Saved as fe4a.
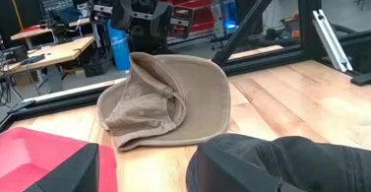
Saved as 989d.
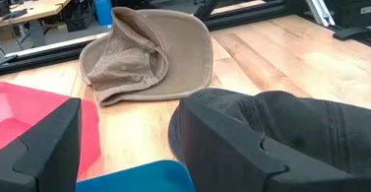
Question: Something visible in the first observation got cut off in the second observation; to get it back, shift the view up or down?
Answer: up

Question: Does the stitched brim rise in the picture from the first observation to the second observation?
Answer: yes

